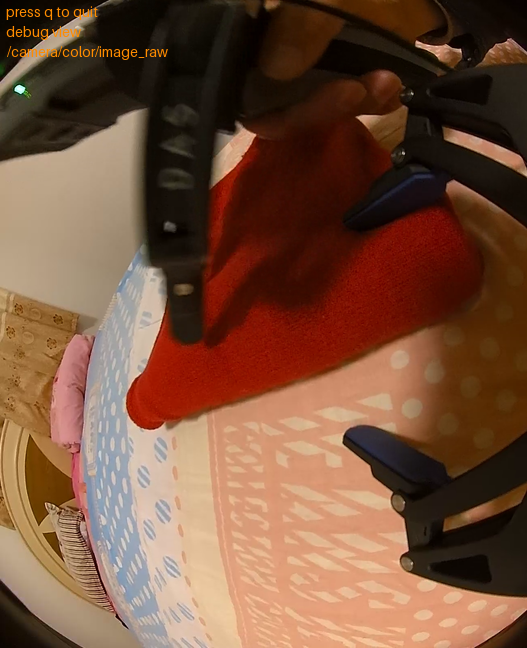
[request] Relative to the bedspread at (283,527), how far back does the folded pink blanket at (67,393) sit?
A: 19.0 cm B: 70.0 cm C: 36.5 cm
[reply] B
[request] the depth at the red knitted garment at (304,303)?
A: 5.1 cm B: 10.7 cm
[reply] B
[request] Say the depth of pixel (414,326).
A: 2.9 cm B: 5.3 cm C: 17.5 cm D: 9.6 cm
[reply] D
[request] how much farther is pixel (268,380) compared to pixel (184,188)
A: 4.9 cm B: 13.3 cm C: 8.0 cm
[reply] C
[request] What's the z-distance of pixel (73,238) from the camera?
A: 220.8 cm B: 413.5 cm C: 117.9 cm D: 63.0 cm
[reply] C
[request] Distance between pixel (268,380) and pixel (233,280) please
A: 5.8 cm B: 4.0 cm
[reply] A
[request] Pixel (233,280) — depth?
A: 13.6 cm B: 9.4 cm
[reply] A
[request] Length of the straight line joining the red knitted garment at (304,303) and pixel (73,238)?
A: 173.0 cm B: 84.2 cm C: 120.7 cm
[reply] A
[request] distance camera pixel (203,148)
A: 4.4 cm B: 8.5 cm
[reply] A
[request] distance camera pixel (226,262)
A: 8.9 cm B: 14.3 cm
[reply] B
